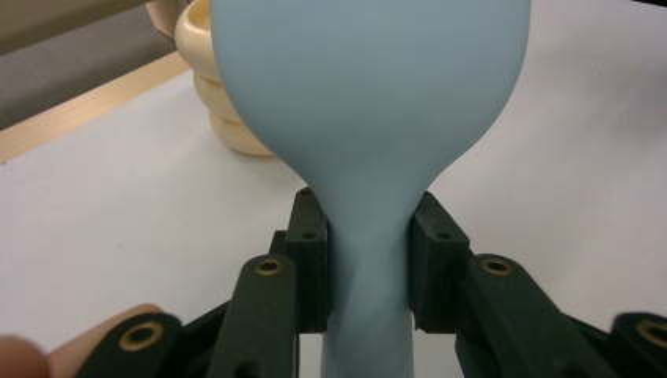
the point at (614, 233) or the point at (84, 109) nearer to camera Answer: For the point at (614, 233) versus the point at (84, 109), closer to the camera is the point at (614, 233).
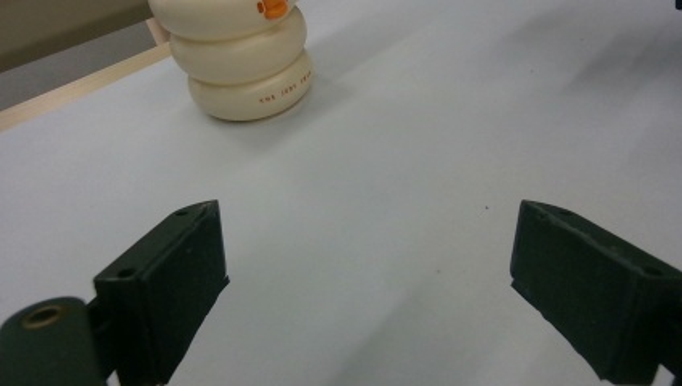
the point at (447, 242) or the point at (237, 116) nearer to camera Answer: For the point at (447, 242) versus the point at (237, 116), closer to the camera is the point at (447, 242).
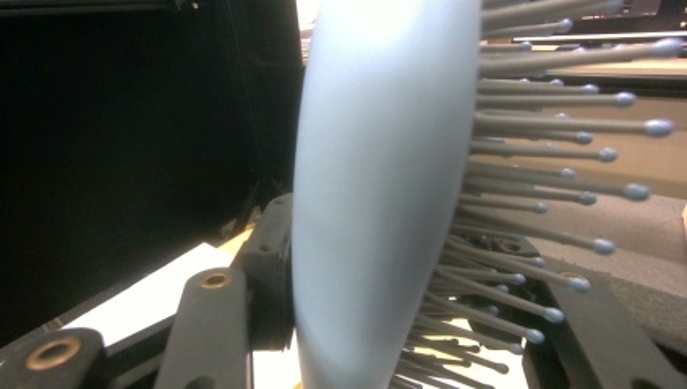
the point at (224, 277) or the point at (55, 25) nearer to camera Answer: For the point at (224, 277) versus the point at (55, 25), closer to the camera is the point at (224, 277).
